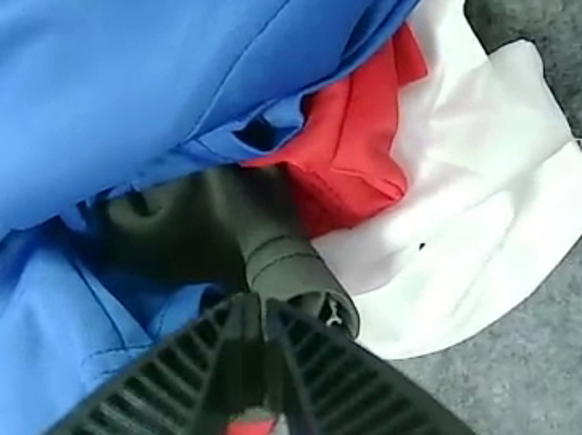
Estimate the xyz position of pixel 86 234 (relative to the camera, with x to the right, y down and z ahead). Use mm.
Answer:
(-62, 5, 221)

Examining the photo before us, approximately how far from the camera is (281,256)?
19.6cm

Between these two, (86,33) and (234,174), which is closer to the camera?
(86,33)

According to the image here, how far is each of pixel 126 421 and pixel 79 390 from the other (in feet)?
0.331

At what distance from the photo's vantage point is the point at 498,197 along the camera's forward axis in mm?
216

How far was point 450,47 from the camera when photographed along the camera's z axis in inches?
8.80

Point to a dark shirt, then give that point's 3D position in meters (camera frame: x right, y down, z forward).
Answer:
[192,229], at (-0.030, 0.004, 0.224)

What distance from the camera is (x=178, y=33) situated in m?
0.178

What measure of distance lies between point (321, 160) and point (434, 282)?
0.223 ft

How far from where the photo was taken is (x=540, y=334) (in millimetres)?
252

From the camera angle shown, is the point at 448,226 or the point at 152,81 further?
the point at 448,226

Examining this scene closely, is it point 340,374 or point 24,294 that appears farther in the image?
point 24,294

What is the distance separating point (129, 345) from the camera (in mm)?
190

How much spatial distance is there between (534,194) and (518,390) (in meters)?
0.070

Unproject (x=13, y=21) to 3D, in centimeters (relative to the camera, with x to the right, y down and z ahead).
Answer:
(-7.6, -5.4, 20.0)

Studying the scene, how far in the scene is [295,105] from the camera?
0.617 ft

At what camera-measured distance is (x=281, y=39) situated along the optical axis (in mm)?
171

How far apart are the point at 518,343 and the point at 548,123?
0.285ft
